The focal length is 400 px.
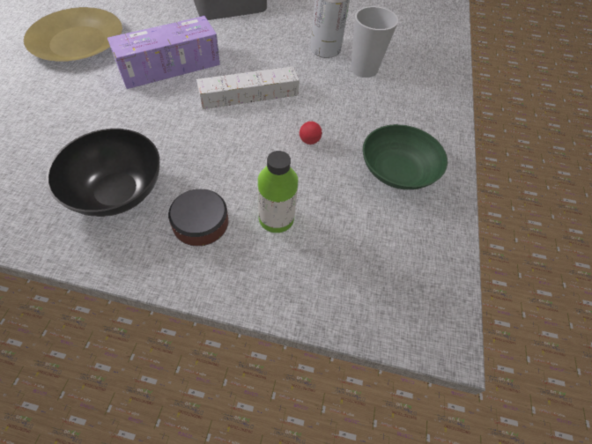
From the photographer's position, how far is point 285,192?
51.7 cm

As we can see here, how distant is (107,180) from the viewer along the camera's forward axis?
62.3cm

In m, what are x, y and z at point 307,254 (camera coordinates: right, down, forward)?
(0.015, 0.047, 0.577)

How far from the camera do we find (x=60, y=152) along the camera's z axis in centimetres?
58.2

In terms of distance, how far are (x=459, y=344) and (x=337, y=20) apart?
615mm

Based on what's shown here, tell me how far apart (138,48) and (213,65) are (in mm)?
150

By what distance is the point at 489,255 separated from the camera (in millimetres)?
1624

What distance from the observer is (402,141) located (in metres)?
0.69

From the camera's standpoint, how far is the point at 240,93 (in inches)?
28.59

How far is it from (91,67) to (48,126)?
6.86 inches

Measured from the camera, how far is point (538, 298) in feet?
5.04

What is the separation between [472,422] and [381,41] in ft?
3.86

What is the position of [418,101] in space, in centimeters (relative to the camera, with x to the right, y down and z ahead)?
(23.7, -23.3, 78.0)

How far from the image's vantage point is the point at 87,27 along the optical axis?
848mm

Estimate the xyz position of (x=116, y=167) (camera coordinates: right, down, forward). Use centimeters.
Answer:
(-29.5, -8.9, 63.6)

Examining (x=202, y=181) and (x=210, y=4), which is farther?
(x=210, y=4)

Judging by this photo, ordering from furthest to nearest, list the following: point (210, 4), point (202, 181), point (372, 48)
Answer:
1. point (210, 4)
2. point (372, 48)
3. point (202, 181)

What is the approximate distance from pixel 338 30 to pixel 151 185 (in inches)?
19.53

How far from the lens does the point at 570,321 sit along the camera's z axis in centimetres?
149.4

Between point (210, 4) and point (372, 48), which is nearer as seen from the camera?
point (372, 48)

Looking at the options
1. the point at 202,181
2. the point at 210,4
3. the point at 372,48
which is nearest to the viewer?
the point at 202,181

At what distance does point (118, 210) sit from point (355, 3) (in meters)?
0.78
